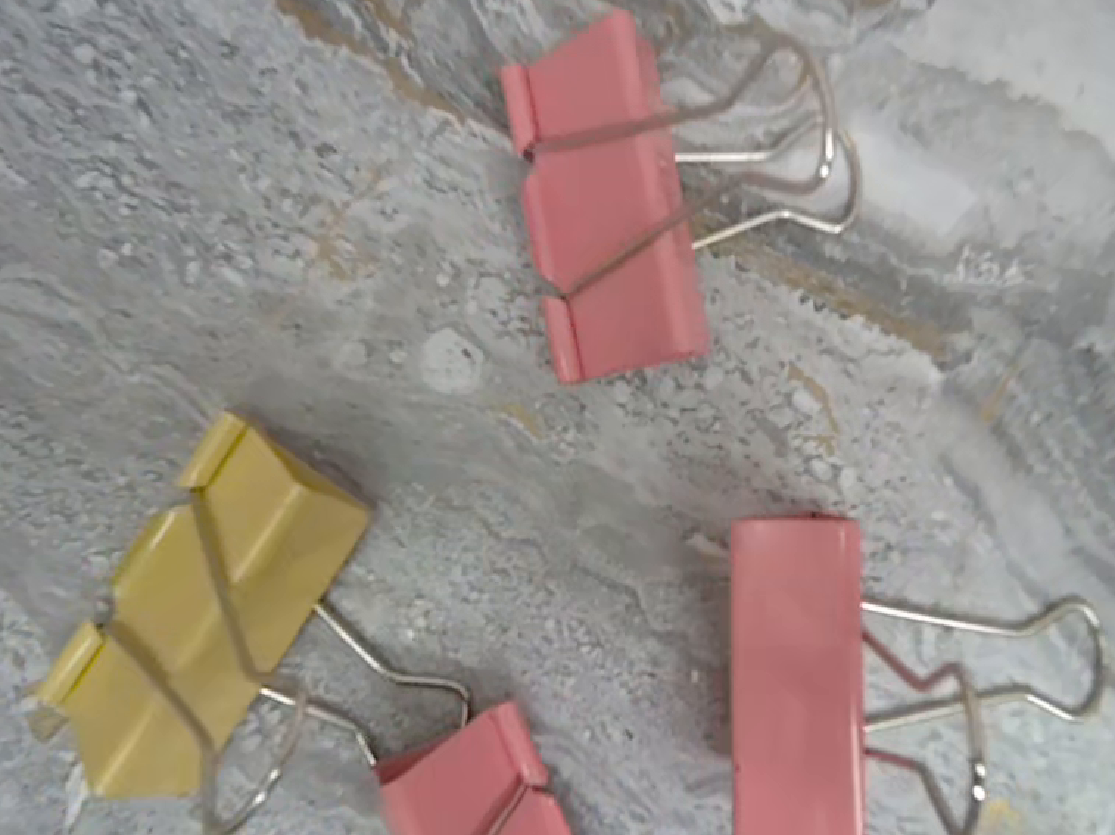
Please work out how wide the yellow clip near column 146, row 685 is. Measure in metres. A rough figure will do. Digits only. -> 0.03
